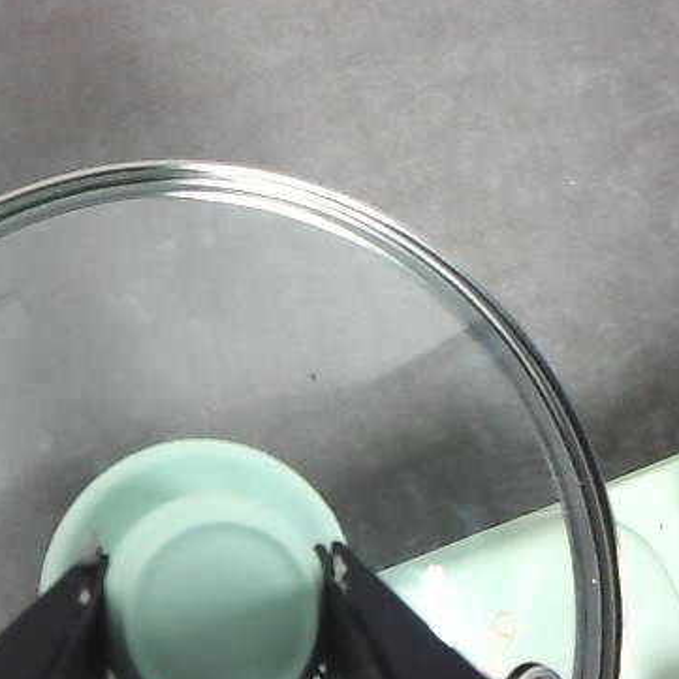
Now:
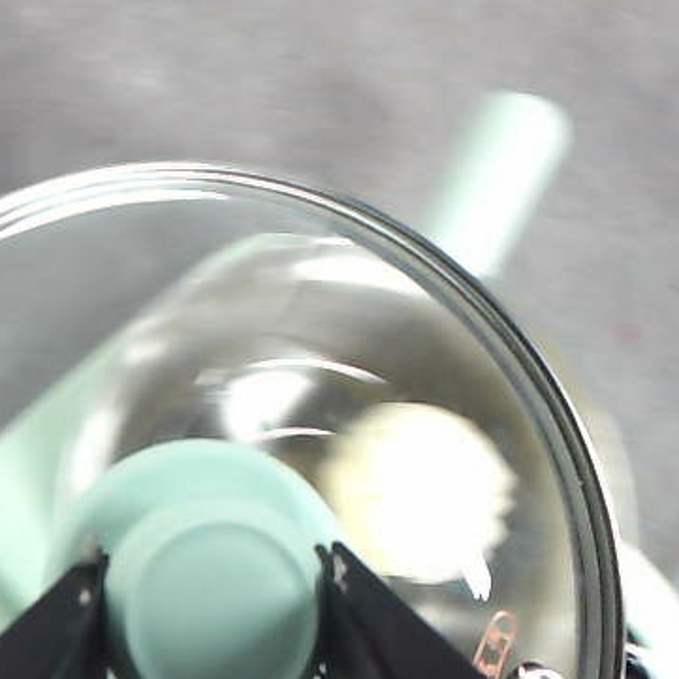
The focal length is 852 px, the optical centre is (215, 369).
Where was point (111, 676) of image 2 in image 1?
moved
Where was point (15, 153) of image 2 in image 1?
[672, 202]
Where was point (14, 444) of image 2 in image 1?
out of view
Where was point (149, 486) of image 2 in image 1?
moved
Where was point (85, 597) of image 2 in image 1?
on the gripper
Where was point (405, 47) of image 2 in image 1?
out of view
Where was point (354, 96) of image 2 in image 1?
out of view
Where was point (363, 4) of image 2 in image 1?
out of view
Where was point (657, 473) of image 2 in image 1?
out of view
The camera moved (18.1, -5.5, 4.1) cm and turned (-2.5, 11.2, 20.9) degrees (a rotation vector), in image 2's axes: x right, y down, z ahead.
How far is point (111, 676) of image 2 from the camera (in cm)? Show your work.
Match in image 1: it moved, so can't triangulate
Depth ≈ 11.1 cm
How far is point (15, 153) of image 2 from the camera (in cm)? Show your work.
Match in image 1: (672, 202)
Lens distortion: small
Corrected for the turn = (672, 202) rotated by (2.5, -11.2, -20.9) degrees = (395, 62)
Parallax in x = 395 − 15 = 380 px
Pixels from centre = 395 − 215 = 180 px
Depth = (focal length × move right − pixels from centre × move ahead) ÷ parallax = (852 × 18.1 − 180 × 4.1) ÷ 380 = (15421.2 − 738) ÷ 380 = 14683.2 ÷ 380 = 38.6 cm
